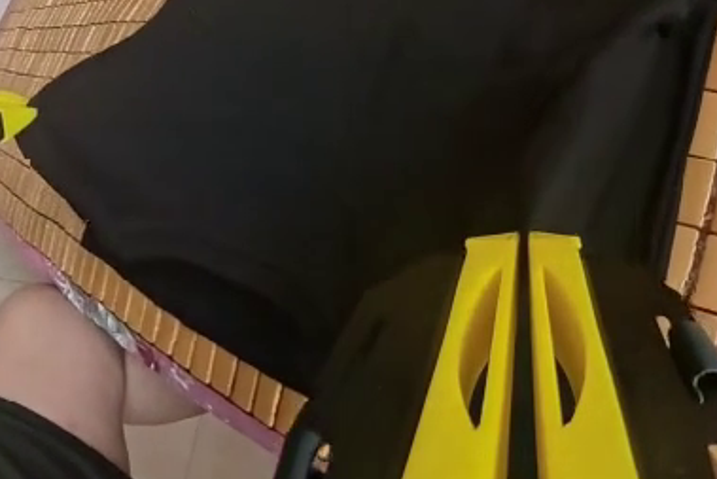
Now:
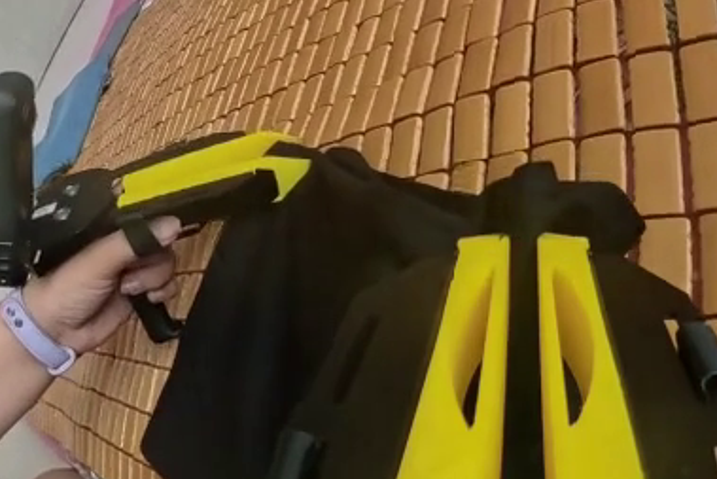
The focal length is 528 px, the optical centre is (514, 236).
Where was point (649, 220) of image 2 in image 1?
out of view
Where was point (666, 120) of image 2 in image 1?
out of view
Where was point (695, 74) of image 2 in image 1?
out of view
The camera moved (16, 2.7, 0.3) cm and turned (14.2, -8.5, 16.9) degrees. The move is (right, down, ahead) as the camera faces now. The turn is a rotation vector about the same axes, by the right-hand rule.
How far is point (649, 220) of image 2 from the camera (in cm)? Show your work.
Same point in image 1: out of view, so can't triangulate
Estimated depth ≈ 21.0 cm
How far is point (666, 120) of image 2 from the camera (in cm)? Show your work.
Same point in image 1: out of view, so can't triangulate
Estimated depth ≈ 22.0 cm
